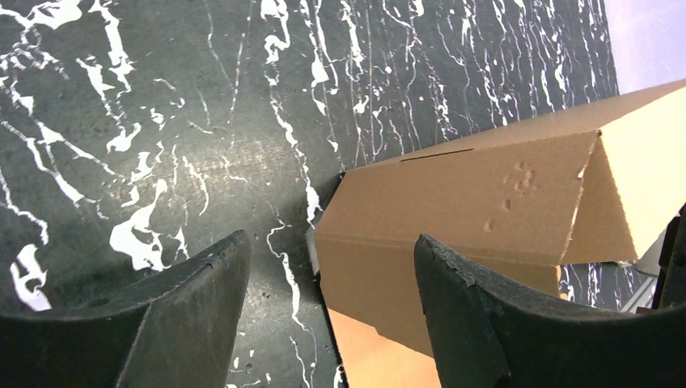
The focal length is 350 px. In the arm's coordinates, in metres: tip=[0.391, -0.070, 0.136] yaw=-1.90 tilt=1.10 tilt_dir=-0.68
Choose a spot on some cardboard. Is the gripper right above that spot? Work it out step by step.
Cardboard: at (553, 190)
Going straight down, the gripper lands at: (240, 237)
Offset right in the picture ≈ 0.075 m
Offset up in the picture ≈ 0.020 m
Picture right, in the arm's axes = (cos(yaw), sin(yaw)) = (cos(-1.90), sin(-1.90)) = (-0.323, -0.946)
Picture up, in the arm's axes = (-sin(yaw), cos(yaw)) = (0.946, -0.323)
Move = offset right × picture right + offset up × picture up = 0.075 × (-0.323, -0.946) + 0.020 × (0.946, -0.323) = (-0.005, -0.077) m
Goal = tip + move = (0.391, -0.070) + (-0.005, -0.077) = (0.386, -0.147) m
Length of the move = √((-0.005)² + (-0.077)²) = 0.077 m
Lined up (within 0.02 m)? 0.077 ≥ 0.02, so no
